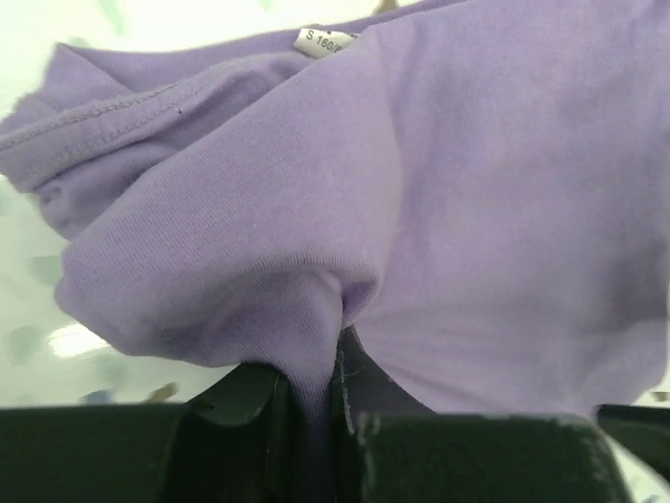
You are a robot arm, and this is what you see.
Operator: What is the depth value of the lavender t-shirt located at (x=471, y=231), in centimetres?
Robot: Close to 18.1 centimetres.
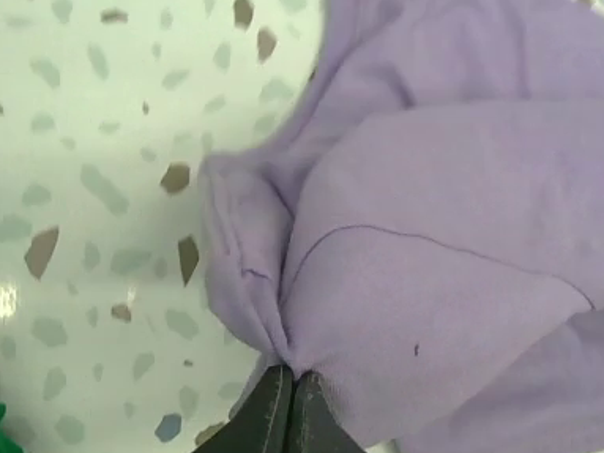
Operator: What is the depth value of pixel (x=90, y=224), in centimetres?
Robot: Close to 32.8 centimetres.
